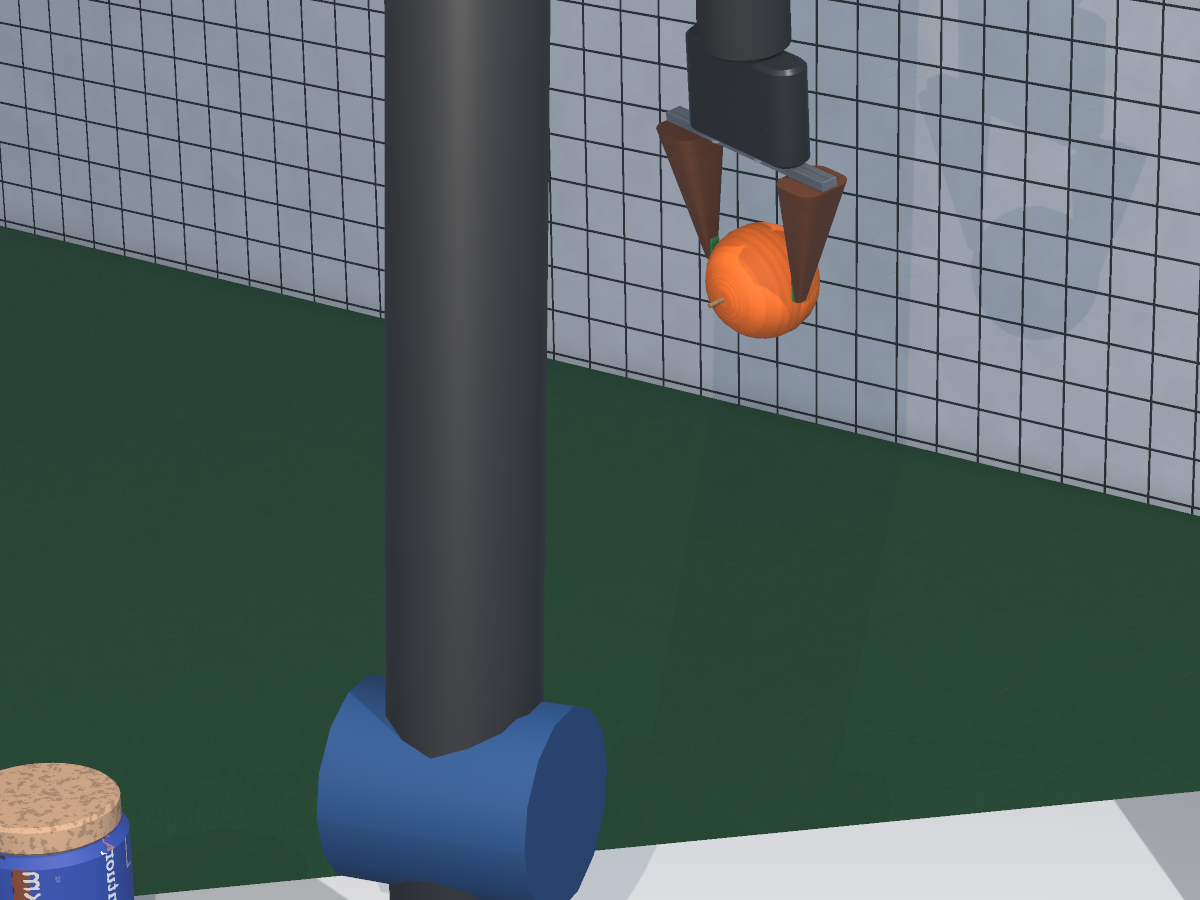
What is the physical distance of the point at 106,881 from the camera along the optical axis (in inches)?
79.23

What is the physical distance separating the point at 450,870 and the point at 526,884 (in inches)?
1.54

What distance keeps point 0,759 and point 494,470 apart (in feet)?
7.04

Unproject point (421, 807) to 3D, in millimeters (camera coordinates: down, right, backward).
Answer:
(168, -84, -1929)

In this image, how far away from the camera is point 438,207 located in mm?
1856

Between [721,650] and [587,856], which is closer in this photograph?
[587,856]

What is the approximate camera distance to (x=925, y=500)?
454.5 cm

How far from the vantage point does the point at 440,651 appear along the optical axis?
1916mm

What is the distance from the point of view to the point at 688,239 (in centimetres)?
481.9

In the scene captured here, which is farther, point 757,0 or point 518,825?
point 757,0

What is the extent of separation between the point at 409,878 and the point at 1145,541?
2.56 meters

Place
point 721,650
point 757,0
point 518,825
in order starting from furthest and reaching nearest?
point 721,650
point 757,0
point 518,825

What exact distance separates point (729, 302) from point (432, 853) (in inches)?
17.50

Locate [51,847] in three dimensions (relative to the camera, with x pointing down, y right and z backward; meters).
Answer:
(0.193, -0.266, -1.993)

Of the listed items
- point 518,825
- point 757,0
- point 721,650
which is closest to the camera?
point 518,825

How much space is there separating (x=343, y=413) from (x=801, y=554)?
2.282 ft

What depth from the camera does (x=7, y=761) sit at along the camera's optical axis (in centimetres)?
394.6

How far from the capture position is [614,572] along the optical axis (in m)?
4.37

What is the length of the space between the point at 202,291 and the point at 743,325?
10.101 feet

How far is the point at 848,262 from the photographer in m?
4.68

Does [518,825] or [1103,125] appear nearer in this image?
[518,825]

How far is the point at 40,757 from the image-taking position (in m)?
3.95

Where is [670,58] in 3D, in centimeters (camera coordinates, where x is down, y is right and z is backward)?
(-45.3, 8.2, -475.7)
